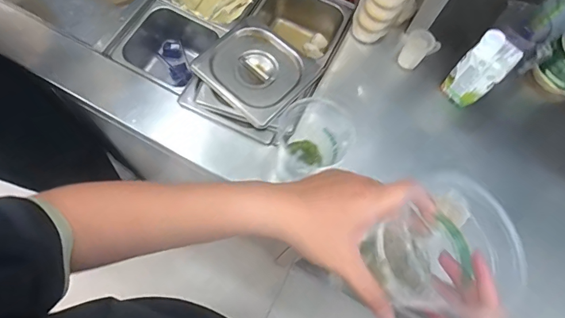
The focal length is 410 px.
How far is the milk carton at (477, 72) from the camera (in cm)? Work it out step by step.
Endpoints: (514, 34), (451, 101)
Actual span ≈ 14.3 cm
Apparent span = √((514 − 451)² + (101 − 34)²) = 92 px
Depth = focal length × actual span ÷ apparent span = 410 × 14.3 ÷ 92 = 63.7 cm
